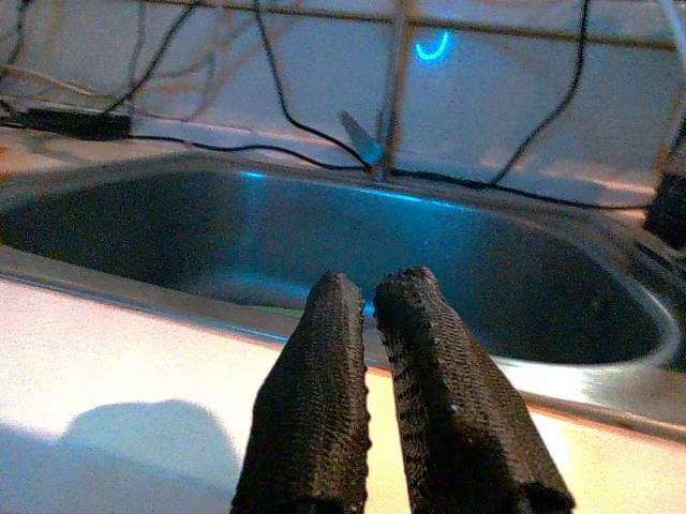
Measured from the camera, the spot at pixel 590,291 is 13.6 inches away.
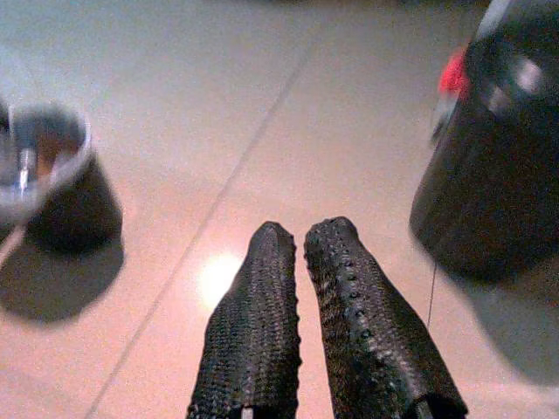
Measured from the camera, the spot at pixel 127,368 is 27.4 inches away.
